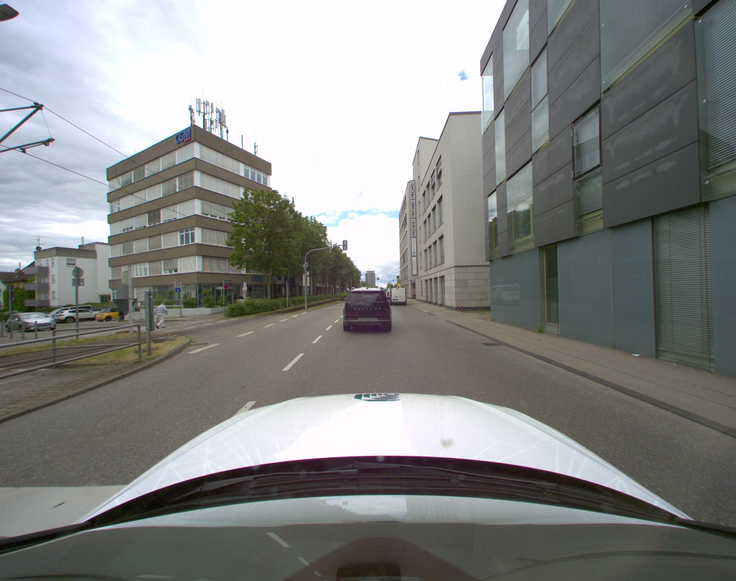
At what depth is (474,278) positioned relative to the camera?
66.7 ft

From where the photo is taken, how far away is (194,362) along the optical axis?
655cm

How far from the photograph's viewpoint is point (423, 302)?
34.7 metres

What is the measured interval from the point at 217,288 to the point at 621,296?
121 ft

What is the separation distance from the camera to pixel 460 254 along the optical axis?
2039 cm

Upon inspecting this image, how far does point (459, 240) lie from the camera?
20.4 meters

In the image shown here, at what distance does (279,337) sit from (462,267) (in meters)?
14.8

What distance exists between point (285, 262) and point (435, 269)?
1832cm

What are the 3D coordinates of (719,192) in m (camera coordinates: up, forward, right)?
(1.58, 4.58, 5.76)

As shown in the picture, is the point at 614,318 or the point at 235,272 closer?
the point at 614,318

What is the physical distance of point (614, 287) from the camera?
665 centimetres

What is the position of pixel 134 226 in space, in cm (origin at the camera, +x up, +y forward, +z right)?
(866, 3883, -3368)

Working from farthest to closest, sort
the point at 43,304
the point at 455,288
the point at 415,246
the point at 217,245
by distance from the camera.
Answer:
the point at 43,304, the point at 415,246, the point at 217,245, the point at 455,288

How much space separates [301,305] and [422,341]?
30267 mm

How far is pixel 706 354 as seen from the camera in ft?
16.1

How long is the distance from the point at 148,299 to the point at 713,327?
38.5 ft

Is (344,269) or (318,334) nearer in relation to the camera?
(318,334)

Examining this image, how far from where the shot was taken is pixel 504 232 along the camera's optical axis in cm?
1212

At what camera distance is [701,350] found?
4964mm

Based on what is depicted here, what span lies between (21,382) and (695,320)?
13265 millimetres

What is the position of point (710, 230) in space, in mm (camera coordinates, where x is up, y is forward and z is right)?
(983, 4716, 5775)

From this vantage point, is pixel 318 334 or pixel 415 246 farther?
pixel 415 246

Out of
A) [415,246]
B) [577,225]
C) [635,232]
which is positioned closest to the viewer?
[635,232]
